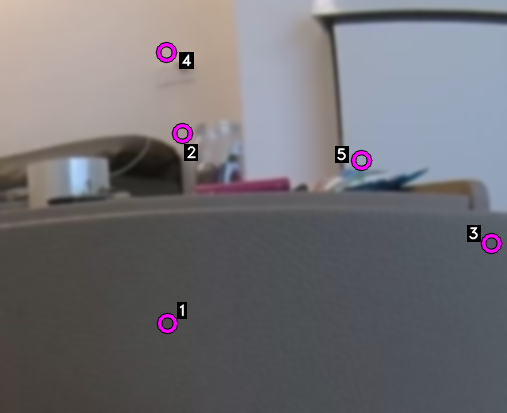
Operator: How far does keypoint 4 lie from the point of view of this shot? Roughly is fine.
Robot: Approx. 200 centimeters.
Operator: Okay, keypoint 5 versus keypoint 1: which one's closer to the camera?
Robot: Keypoint 1.
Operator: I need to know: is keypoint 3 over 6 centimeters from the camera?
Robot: Yes.
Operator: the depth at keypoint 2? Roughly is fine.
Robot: Approx. 198 centimeters.
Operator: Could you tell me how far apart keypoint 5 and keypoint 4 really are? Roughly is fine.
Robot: Approx. 116 centimeters.
